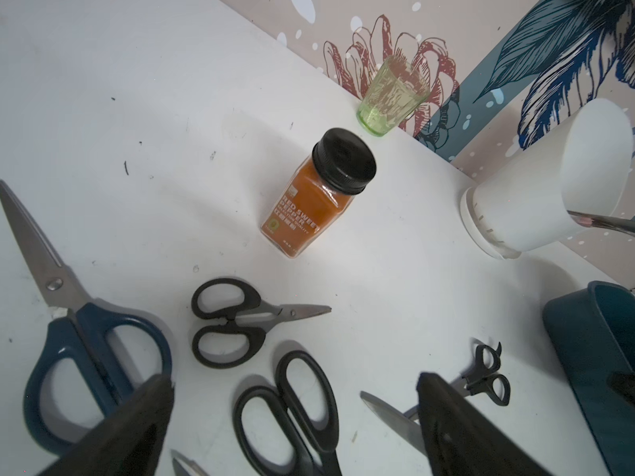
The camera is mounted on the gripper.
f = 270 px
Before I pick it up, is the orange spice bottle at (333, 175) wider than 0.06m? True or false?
False.

